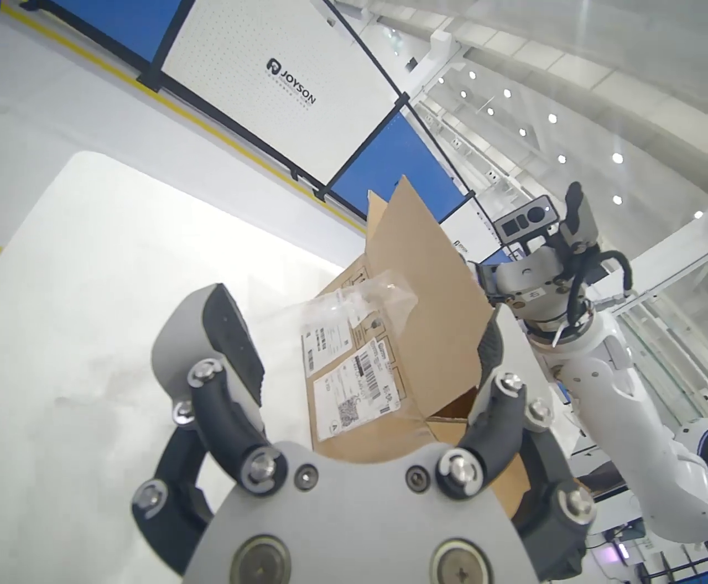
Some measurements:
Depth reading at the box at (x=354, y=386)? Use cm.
The depth is 29.7 cm.
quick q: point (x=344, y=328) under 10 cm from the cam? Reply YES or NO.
NO.
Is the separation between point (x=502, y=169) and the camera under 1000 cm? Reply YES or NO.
YES.
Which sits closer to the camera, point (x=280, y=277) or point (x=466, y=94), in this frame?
The closer one is point (x=280, y=277).
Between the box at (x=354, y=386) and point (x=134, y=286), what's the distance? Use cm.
Straight line: 26.7 cm.
